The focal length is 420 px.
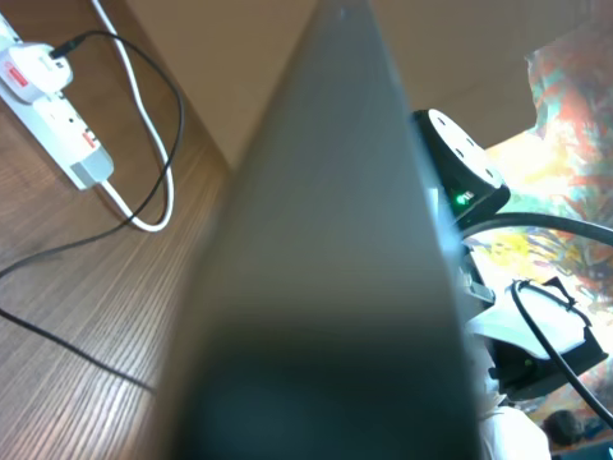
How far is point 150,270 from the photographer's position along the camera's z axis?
21.56 inches

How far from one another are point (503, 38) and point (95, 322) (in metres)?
0.828

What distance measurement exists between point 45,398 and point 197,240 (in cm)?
34.6

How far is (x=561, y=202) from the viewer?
2.568 metres

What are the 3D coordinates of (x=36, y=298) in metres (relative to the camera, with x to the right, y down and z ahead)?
(-0.242, 0.062, 0.392)

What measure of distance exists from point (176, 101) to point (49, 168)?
382 mm

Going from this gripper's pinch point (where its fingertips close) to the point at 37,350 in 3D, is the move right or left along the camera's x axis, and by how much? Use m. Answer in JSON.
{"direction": "left", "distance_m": 0.237}

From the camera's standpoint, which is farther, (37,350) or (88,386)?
(88,386)

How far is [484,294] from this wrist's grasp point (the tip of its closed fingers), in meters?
0.225

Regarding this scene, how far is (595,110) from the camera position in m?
2.271

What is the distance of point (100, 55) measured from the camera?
62.6 cm

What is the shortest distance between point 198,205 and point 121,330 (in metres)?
0.301

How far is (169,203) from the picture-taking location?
64.1 centimetres

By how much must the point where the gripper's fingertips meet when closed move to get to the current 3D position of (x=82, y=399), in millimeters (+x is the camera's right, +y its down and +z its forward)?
(-210, 120, 297)

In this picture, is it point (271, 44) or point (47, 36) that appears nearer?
point (47, 36)

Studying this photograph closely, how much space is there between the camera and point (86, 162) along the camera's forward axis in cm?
48.2

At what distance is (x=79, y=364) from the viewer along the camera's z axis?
1.323 ft

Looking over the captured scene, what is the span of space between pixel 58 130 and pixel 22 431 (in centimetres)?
29.2

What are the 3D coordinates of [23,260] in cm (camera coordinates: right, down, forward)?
(-25.5, 2.7, 39.5)

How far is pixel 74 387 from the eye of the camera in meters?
0.390

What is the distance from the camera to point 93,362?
1.374 feet

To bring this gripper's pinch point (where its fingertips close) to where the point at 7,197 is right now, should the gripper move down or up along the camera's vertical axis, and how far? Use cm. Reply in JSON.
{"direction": "up", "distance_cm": 6.4}

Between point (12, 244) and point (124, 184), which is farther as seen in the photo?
point (124, 184)

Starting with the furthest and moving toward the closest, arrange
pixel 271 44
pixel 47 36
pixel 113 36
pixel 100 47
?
pixel 271 44 → pixel 113 36 → pixel 100 47 → pixel 47 36

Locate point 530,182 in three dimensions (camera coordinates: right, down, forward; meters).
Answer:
(1.429, -0.306, 2.517)

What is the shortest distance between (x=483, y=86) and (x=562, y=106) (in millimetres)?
1898

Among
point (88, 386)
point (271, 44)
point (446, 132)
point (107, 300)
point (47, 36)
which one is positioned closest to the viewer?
point (446, 132)
